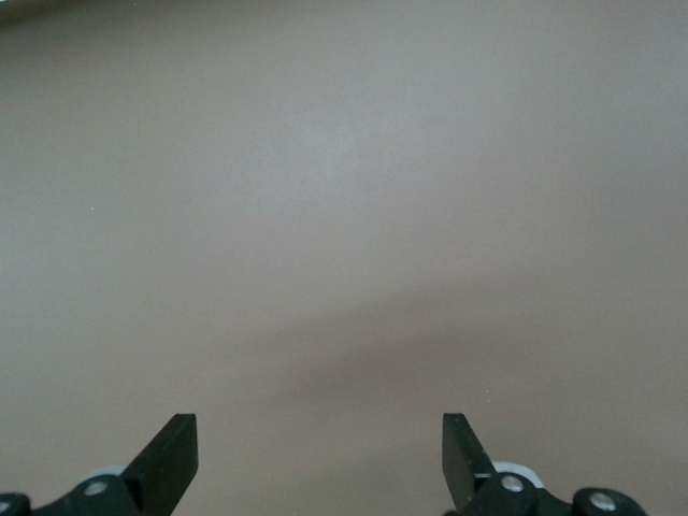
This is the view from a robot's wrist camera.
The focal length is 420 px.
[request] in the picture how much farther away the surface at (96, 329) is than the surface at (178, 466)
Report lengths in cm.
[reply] 46.1 cm
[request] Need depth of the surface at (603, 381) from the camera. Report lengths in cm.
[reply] 58.1 cm
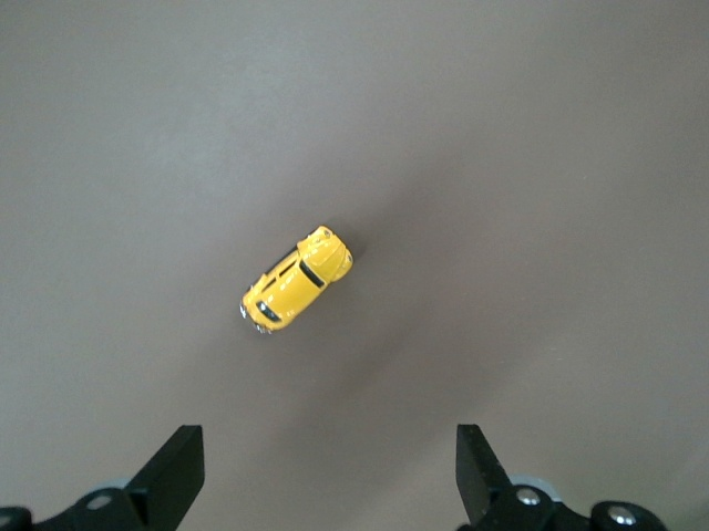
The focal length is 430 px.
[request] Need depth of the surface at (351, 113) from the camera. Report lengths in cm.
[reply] 37.0 cm
